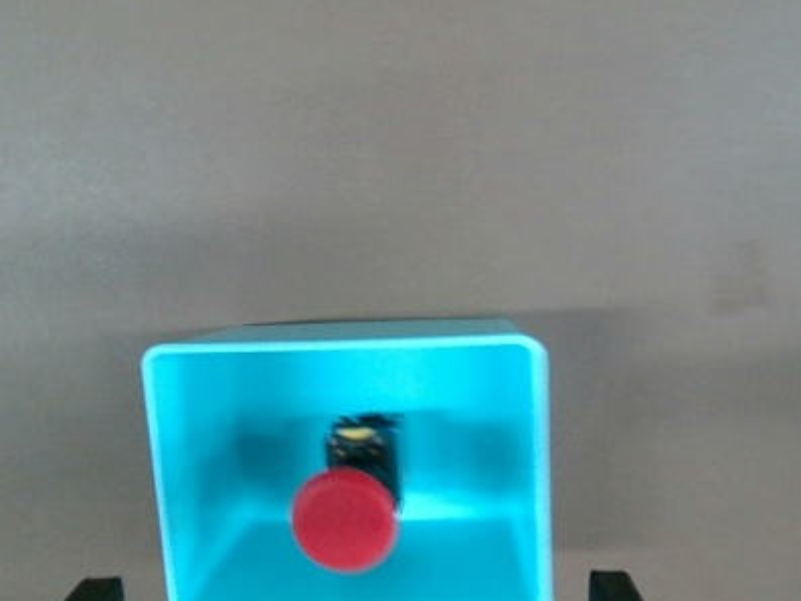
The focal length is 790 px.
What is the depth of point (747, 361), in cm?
33.1
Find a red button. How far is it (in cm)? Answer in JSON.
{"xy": [344, 510], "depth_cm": 27.4}
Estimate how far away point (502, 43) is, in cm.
32.0
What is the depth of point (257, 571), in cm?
32.3
